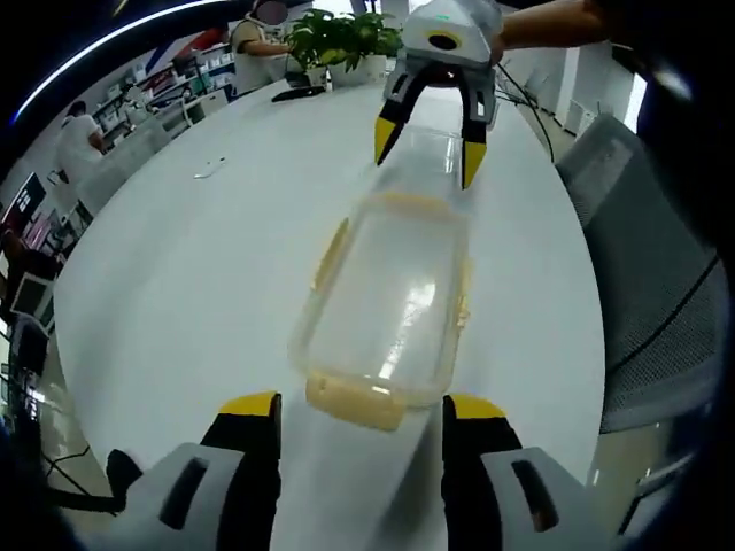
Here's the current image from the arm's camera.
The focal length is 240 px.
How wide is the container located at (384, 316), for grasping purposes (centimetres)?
11.4 centimeters
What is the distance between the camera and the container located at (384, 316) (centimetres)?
17.1 centimeters
